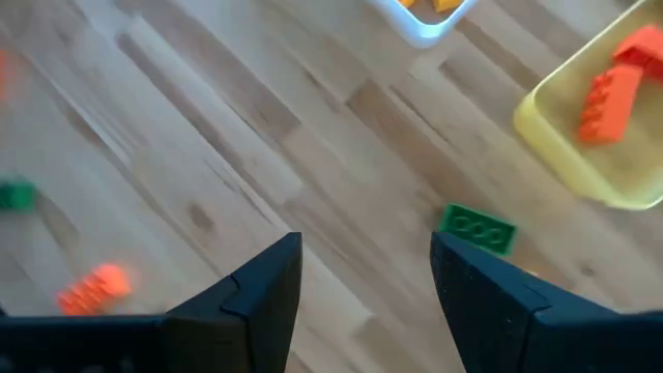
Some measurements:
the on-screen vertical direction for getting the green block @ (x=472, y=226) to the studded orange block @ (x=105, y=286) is down
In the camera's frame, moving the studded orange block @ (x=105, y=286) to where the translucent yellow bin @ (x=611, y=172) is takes 51.4 centimetres right, 12.1 centimetres up and 3.7 centimetres back.
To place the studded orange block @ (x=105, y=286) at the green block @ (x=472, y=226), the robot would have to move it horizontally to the right in the image.
